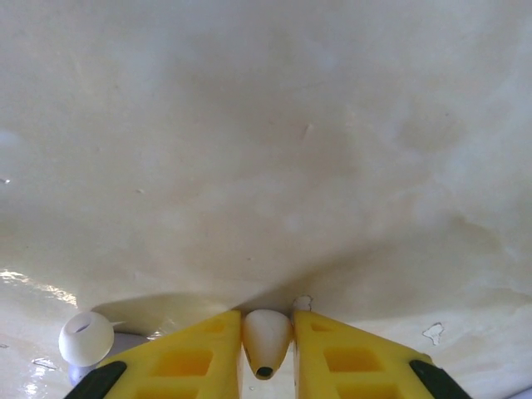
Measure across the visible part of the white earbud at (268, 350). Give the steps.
Physical span ≈ 1.7 cm
Endpoints: (268, 310), (268, 379)
Span in the image = 379 − 310 = 69 px
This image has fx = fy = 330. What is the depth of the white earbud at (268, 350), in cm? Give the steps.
Depth = focal length × physical span ÷ span in the image = 330 × 1.7 ÷ 69 = 8.1 cm
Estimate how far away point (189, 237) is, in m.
0.069
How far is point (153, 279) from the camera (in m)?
0.077
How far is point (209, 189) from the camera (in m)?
0.061
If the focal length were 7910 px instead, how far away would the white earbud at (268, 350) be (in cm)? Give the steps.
Depth = focal length × physical span ÷ span in the image = 7910 × 1.7 ÷ 69 = 194.9 cm
